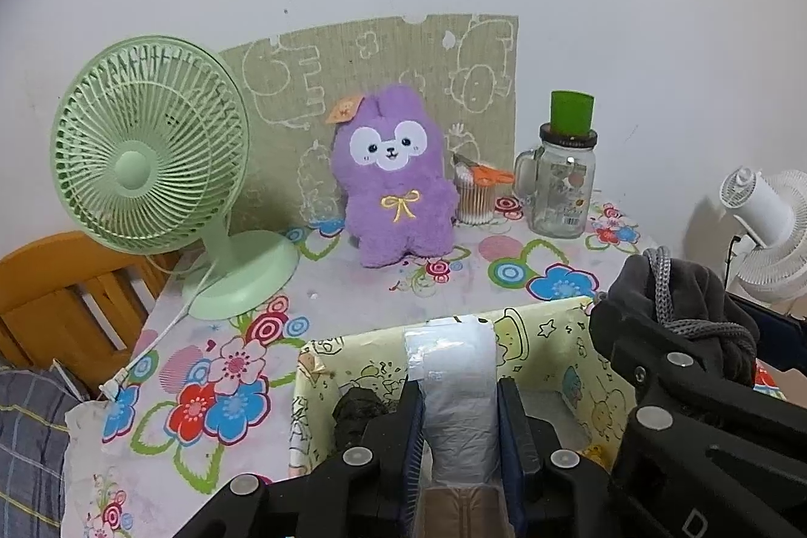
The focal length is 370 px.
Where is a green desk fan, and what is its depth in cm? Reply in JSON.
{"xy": [173, 116], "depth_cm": 21.1}
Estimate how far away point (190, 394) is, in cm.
29.4
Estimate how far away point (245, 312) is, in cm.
38.5
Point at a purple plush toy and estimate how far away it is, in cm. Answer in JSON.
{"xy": [385, 160], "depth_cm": 40.1}
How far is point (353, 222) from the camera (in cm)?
42.0
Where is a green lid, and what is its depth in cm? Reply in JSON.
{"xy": [571, 110], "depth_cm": 38.0}
